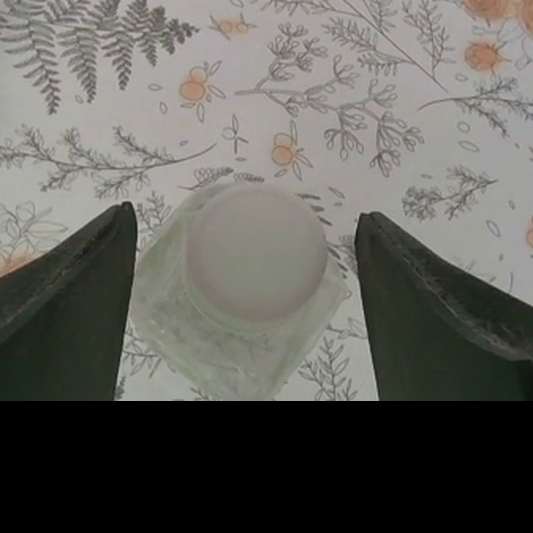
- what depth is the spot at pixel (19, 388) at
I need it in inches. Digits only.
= 3.1
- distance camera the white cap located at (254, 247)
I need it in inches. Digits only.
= 5.5
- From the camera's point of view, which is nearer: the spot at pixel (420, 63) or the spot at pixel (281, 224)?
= spot at pixel (281, 224)
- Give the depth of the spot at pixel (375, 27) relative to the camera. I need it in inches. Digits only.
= 13.8
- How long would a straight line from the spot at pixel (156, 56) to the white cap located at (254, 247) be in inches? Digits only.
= 8.3
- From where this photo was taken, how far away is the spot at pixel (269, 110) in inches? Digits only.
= 12.8
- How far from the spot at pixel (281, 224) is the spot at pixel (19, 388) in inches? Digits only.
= 3.0
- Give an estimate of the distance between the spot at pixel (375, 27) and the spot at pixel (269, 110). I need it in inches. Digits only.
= 3.3
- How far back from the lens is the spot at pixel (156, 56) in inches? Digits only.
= 12.8
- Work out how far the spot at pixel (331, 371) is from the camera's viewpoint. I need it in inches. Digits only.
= 11.5
